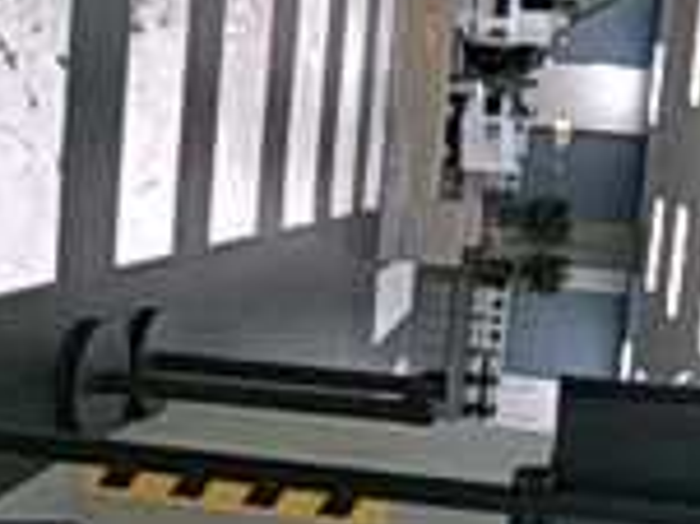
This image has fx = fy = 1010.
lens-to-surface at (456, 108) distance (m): 9.48
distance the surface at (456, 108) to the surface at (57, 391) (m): 7.41
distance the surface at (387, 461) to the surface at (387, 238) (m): 4.46
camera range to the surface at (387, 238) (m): 7.10
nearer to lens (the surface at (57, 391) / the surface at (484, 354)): surface at (57, 391)
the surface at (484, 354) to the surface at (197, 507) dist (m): 9.33
